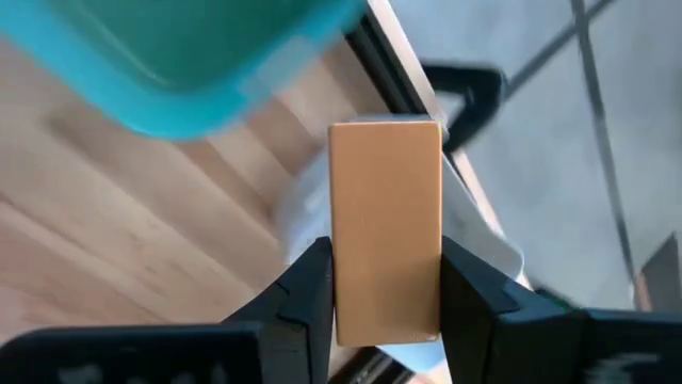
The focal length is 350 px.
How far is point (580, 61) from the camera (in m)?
1.646
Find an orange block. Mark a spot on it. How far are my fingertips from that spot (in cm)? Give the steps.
Where the fingertips would meet: at (381, 252), depth ≈ 10.9 cm
Orange block: at (386, 230), depth ≈ 8.7 cm
Ahead = object depth - fingertip depth = 8.7 - 10.9 = -2.2 cm
Right of the fingertips ≈ -0.1 cm
Down from the fingertips ≈ -0.9 cm
Total distance = √(ahead² + right² + down²) = √((-2.2)² + (-0.1)² + (-0.9)²) = 2.4 cm
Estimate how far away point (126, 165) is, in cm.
22.4
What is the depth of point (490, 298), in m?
0.067
